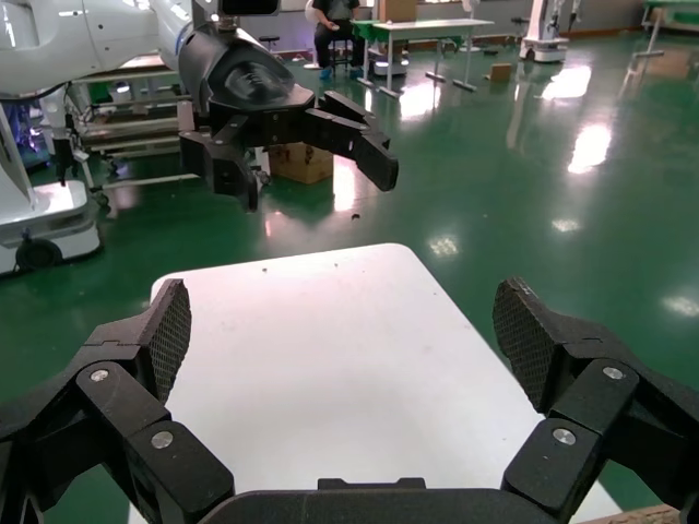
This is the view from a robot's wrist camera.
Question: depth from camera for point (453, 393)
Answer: 27.4 inches

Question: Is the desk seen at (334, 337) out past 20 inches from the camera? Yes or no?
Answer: yes

